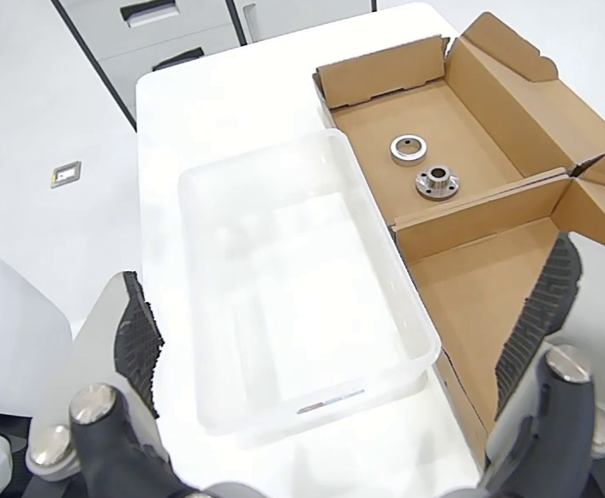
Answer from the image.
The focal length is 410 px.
Q: The box near (x=495, y=103) from the spot at (x=263, y=422), distance?
A) 836 mm
B) 1398 mm
C) 500 mm
D) 2337 mm
A: C
Q: Quick one: the box near (x=495, y=103) nearer the lens than the spot at (x=500, y=334)?
A) Yes
B) No
A: B
Q: Checking: how far is the spot at (x=81, y=305) from the spot at (x=170, y=420)?
A) 1049 mm
B) 1797 mm
A: A
Q: Estimate the camera's range to the spot at (x=81, y=305).
A) 698 mm
B) 1333 mm
A: B
Q: Need depth of the spot at (x=170, y=420) from the camera.
A) 2883 mm
B) 811 mm
C) 430 mm
D) 1529 mm
A: C
Q: Distance, the spot at (x=229, y=301) to the spot at (x=53, y=220)?
A) 1346 mm
B) 2943 mm
A: A
